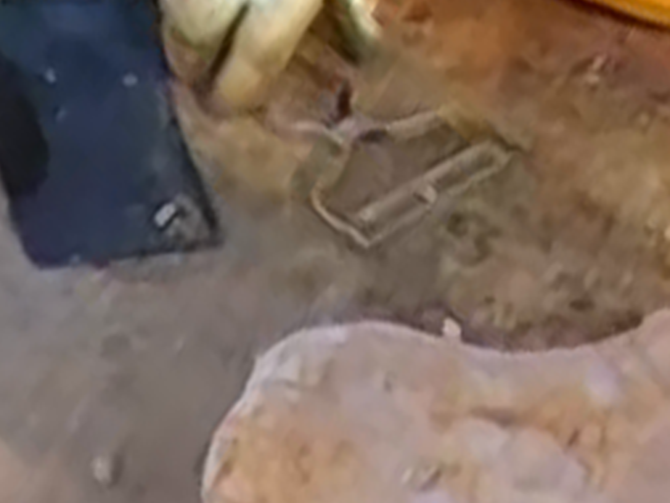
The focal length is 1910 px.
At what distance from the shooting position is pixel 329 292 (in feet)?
2.335

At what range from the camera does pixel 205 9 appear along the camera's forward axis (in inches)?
29.79

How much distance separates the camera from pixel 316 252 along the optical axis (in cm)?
72.7

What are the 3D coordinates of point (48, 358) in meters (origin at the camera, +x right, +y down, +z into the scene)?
(-0.100, 0.037, 0.681)

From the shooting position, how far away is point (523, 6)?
851mm

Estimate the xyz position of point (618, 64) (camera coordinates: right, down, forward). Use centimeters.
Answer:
(12.3, -8.1, 82.1)

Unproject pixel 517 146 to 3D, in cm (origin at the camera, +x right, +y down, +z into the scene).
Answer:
(7.3, -4.2, 76.2)

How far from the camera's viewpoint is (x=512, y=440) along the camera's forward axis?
0.512 m

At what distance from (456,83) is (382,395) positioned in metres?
0.302

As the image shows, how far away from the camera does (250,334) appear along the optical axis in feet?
2.296

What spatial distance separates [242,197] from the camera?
2.477 ft

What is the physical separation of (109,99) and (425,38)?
0.141 metres

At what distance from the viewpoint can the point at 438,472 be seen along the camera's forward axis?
0.519 m

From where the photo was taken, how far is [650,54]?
2.702 ft
